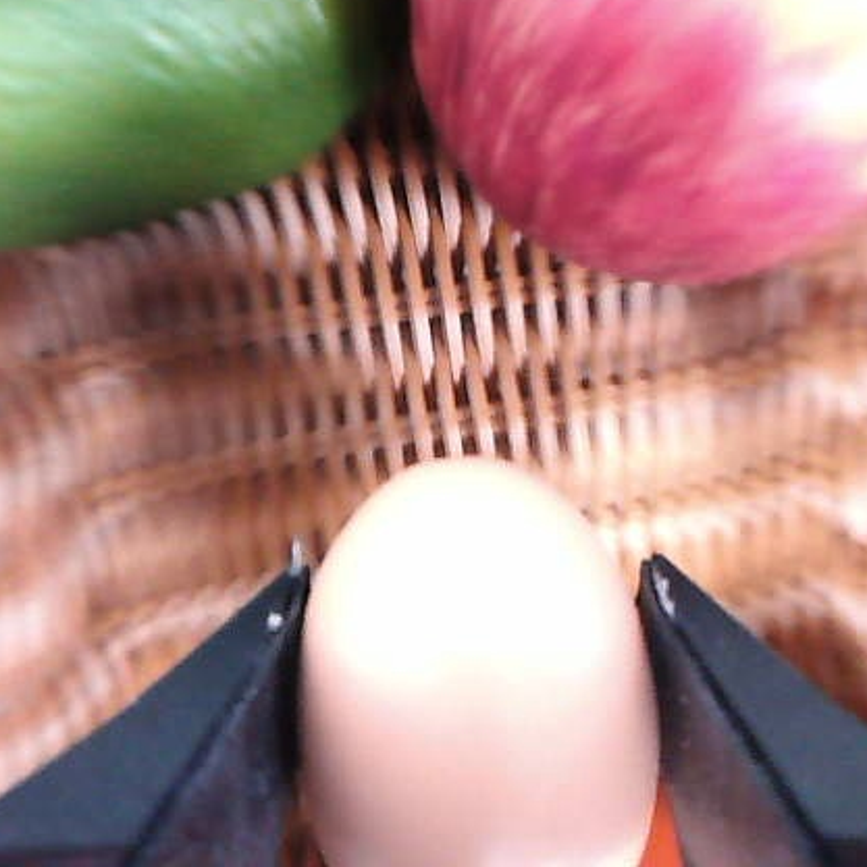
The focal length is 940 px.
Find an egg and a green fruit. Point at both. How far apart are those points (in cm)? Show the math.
Egg: pixel (479, 699), depth ≈ 9.6 cm
Green fruit: pixel (48, 55), depth ≈ 10.3 cm
Gap across the image ≈ 8.2 cm
Depth gap = 10.3 − 9.6 = 0.7 cm
Straight-line distance = √(gap across the image² + depth gap²) = √(8.2² + 0.7²) = 8.2 cm
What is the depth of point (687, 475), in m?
0.166
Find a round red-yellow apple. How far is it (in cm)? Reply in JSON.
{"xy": [680, 67], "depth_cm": 8.8}
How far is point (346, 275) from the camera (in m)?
0.158
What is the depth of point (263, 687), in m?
0.099
